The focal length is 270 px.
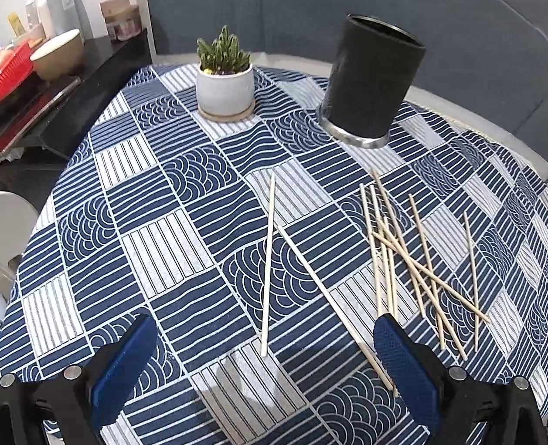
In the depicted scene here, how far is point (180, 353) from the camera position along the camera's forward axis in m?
0.196

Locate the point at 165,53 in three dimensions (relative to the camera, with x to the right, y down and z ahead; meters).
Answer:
(-0.229, -0.372, 0.465)

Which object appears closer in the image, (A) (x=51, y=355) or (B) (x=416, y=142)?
(A) (x=51, y=355)

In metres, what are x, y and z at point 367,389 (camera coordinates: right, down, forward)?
(0.084, 0.145, 0.193)

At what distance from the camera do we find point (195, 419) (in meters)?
0.167

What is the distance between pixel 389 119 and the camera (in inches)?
12.74

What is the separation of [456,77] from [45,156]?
2.779 feet

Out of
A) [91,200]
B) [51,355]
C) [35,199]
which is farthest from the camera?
[35,199]

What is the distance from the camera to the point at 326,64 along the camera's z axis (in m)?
0.478

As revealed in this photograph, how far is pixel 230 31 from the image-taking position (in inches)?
16.79

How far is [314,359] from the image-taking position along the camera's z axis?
0.673ft

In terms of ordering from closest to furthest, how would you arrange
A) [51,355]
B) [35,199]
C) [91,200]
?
1. [51,355]
2. [91,200]
3. [35,199]

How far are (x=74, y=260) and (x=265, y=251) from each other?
0.664 ft

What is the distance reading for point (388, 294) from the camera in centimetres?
24.0

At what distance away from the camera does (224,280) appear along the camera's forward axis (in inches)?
9.20

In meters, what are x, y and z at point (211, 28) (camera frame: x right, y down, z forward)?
(-0.118, -0.388, 0.422)

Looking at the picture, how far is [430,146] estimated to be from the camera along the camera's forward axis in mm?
378

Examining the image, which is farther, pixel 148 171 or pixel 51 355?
pixel 148 171

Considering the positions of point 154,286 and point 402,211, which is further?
point 402,211

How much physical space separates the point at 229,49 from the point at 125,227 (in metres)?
0.241

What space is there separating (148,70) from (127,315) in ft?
1.469

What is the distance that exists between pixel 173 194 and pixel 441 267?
314 mm

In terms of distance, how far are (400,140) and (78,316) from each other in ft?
1.560
